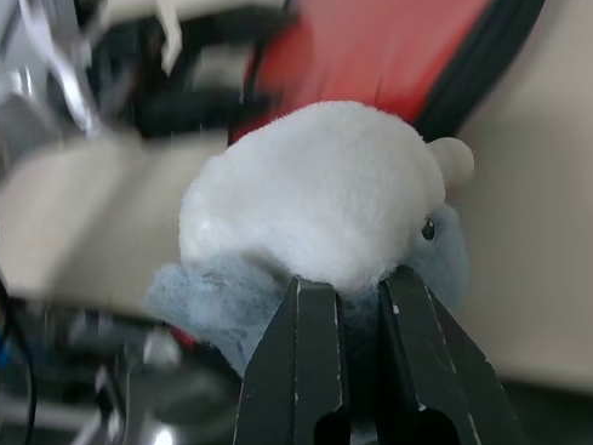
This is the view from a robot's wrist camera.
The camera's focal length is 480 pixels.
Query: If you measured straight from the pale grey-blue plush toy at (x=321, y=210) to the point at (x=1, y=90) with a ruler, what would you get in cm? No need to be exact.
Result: approx. 26 centimeters
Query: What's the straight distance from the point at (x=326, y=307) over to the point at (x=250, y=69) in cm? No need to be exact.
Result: approx. 23 centimeters
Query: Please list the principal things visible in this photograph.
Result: The photograph shows a plush toy, dark gripper fingers, a red and black item, a pale surface, and assorted blurred dark and grey items.
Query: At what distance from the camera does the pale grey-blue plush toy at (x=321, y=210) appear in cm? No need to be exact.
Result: approx. 9 centimeters
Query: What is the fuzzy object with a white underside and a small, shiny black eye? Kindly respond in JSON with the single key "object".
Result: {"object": "plush toy"}
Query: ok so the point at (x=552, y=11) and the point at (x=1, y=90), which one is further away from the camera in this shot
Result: the point at (x=1, y=90)
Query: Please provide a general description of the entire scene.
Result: A gripper with dark, worn fingers holds a soft toy in the foreground. Behind it, the out-of-focus background shows a pale surface with a red and black item on it. Blurred dark and metallic-looking items appear along the left side.
